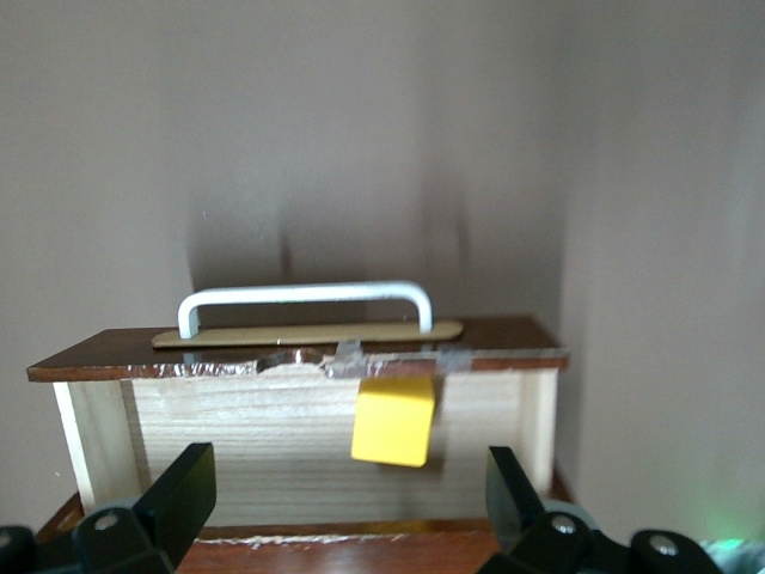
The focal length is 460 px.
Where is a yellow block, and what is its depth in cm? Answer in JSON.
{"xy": [395, 407], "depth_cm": 30.2}
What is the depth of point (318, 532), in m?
0.303
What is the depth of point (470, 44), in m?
0.394
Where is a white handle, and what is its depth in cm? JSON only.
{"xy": [375, 289], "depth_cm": 29.5}
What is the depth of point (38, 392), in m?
0.497
